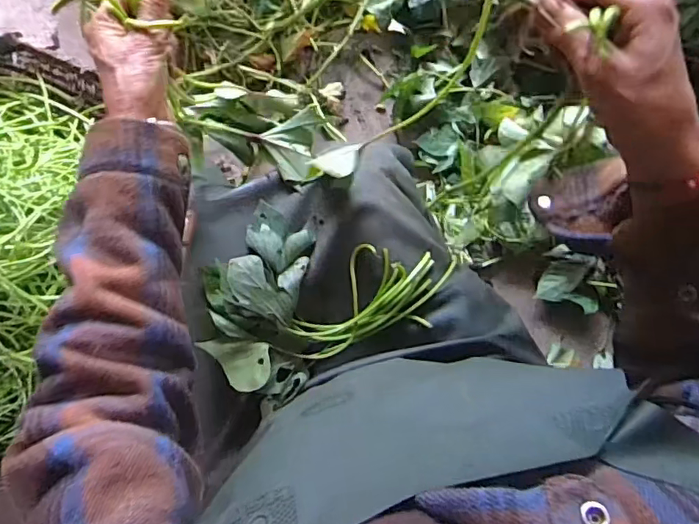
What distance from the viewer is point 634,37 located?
0.305 m

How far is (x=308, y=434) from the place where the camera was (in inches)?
13.01

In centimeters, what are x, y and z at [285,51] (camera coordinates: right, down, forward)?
(-12.0, -39.8, 98.7)

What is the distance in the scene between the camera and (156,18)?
0.393 meters

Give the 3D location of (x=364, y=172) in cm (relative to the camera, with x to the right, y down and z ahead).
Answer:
(1.6, -9.4, 54.8)

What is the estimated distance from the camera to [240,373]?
0.499m

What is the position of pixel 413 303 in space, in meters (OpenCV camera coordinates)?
(0.065, 0.042, 0.534)

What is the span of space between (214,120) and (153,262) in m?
0.231

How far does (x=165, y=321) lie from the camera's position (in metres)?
0.379

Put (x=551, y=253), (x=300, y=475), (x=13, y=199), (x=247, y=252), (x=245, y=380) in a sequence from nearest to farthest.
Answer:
(x=300, y=475) → (x=245, y=380) → (x=247, y=252) → (x=13, y=199) → (x=551, y=253)

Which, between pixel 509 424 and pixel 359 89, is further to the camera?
pixel 359 89

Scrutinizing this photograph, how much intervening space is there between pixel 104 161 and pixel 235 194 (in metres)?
0.187

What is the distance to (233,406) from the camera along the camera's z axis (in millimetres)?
528

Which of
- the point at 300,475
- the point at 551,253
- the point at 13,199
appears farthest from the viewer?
the point at 551,253

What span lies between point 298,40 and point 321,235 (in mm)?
594

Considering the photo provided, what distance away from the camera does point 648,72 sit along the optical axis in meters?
0.298

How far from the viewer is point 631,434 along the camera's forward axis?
0.906 ft

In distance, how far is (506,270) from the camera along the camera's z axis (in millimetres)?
975

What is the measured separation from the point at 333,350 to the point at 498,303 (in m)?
0.187

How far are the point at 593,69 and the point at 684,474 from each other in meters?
0.230

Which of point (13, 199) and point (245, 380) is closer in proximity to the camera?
point (245, 380)

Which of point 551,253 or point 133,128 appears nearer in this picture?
point 133,128
